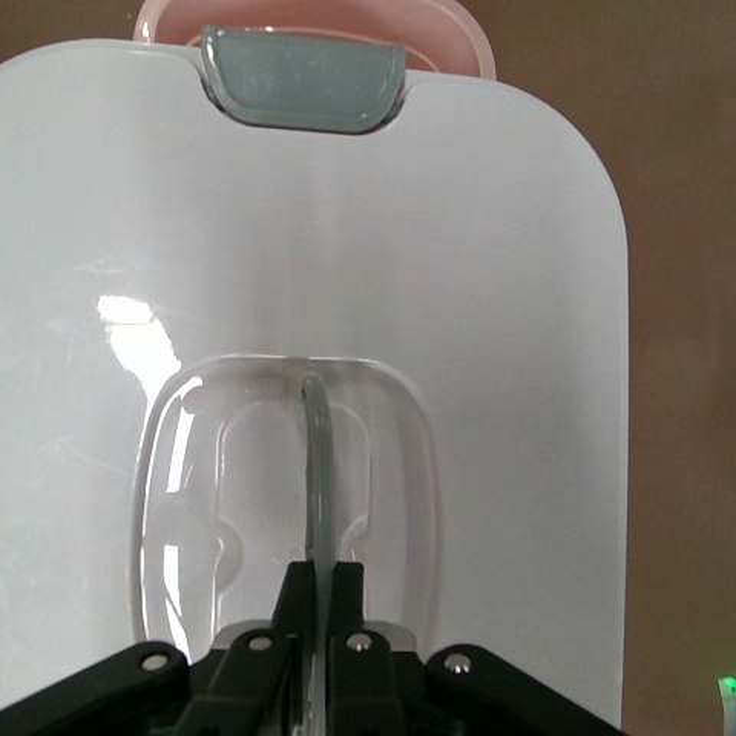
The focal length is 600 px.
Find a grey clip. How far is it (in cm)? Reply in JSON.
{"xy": [275, 80], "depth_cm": 18.8}
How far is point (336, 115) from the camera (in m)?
0.193
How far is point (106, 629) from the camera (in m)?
0.182
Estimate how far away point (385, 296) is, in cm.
19.8
